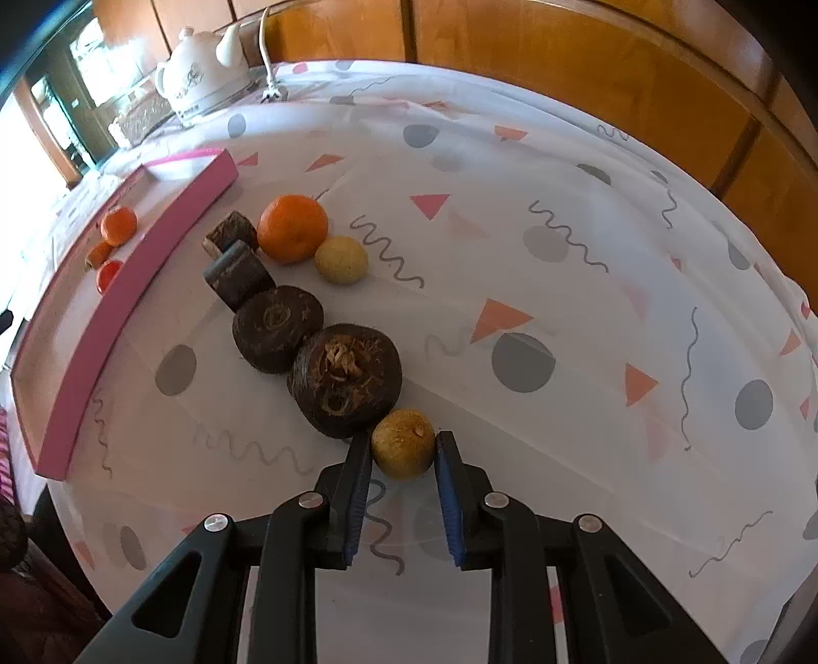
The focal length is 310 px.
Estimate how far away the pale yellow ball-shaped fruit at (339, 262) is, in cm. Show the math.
Actual size ≈ 2.6 cm
Endpoints: (324, 278), (360, 243)
Size in pixels = √((360 - 324)² + (278 - 243)²) = 50 px
Depth = focal length · actual size / size in pixels = 310 · 2.6 / 50 = 16.1 cm
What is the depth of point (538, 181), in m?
0.185
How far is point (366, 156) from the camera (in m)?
0.215
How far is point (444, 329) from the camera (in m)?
0.152
